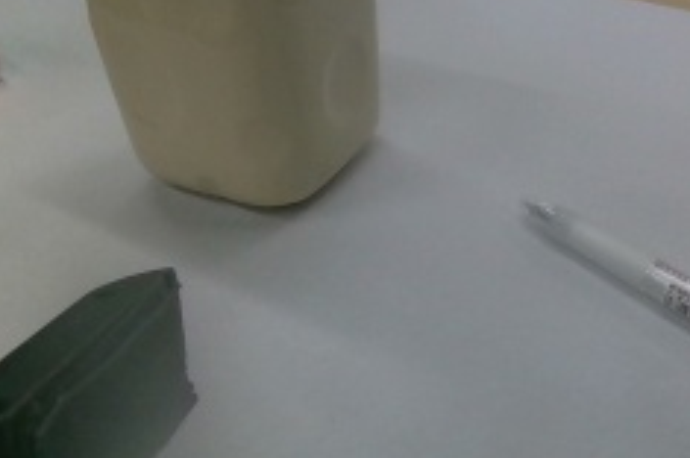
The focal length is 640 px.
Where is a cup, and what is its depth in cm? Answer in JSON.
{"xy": [224, 39], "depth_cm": 18.6}
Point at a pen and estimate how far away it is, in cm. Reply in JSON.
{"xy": [653, 280], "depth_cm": 19.5}
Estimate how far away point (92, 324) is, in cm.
7.4
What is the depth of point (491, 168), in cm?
25.6
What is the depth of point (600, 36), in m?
0.36
